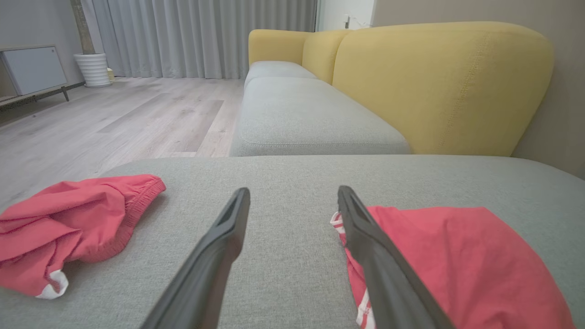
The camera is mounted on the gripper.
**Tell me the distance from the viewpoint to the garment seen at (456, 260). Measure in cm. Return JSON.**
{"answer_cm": 20.9}

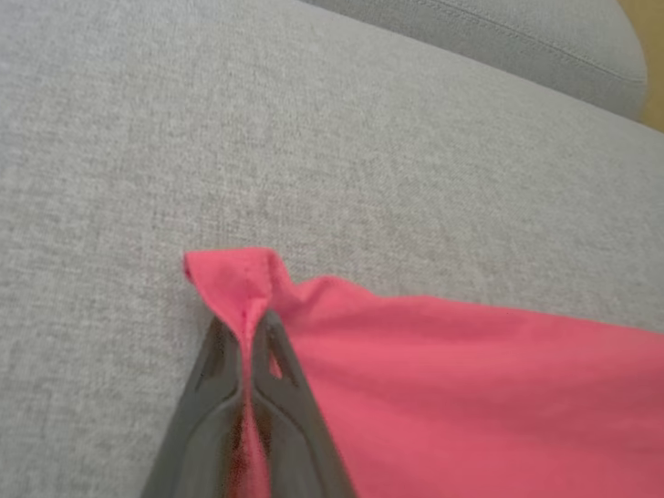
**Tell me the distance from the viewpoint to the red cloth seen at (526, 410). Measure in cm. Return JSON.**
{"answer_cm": 12.2}

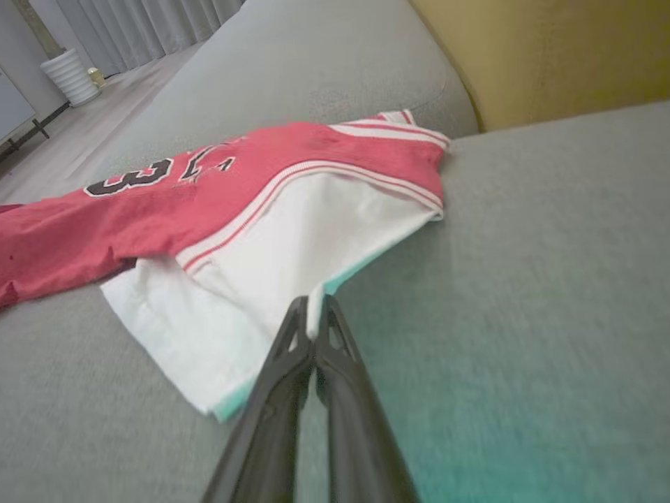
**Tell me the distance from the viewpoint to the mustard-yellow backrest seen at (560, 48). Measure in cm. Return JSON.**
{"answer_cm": 31.6}

